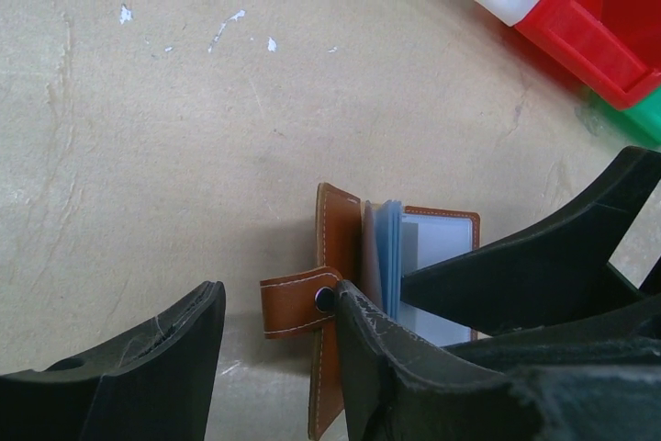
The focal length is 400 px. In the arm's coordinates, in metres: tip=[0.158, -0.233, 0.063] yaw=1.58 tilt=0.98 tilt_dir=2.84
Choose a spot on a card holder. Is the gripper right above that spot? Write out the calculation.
Card holder: at (366, 254)
Where the gripper would land: (278, 291)
Error right in the picture ≈ 0.044 m
Error up in the picture ≈ 0.014 m
Picture right, in the arm's axes = (cos(yaw), sin(yaw)) = (cos(1.58), sin(1.58)) = (-0.009, 1.000)
Picture up, in the arm's axes = (-sin(yaw), cos(yaw)) = (-1.000, -0.009)
Move = error right × picture right + error up × picture up = 0.044 × (-0.009, 1.000) + 0.014 × (-1.000, -0.009) = (-0.014, 0.044) m
Goal = tip + move = (0.158, -0.233) + (-0.014, 0.044) = (0.144, -0.189) m
Length of the move = √((-0.014)² + 0.044²) = 0.046 m
Lined up (within 0.02 m)? 0.046 ≥ 0.02, so no
